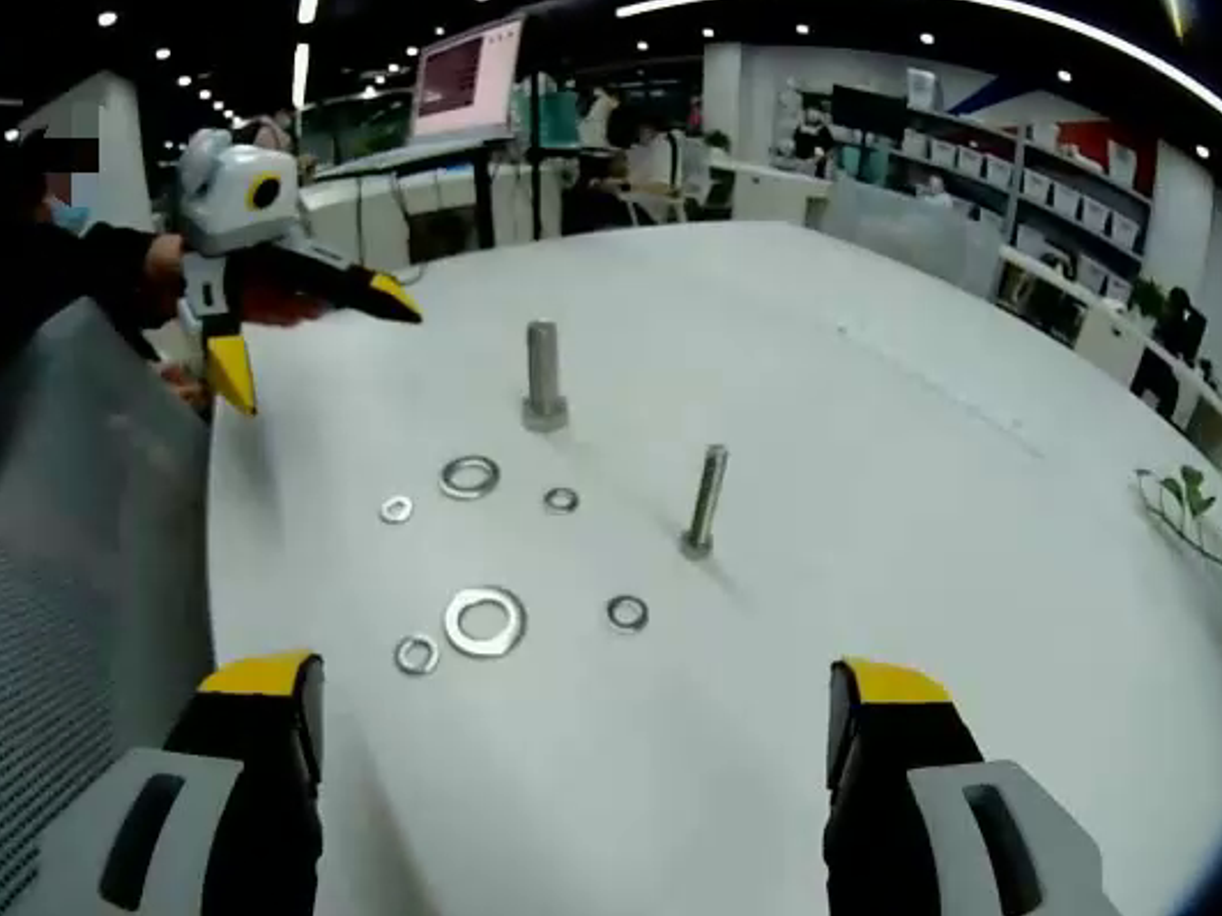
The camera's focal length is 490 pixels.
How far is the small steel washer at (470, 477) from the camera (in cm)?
27.9
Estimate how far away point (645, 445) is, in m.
0.293
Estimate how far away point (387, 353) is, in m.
0.405
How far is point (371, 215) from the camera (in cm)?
119.8
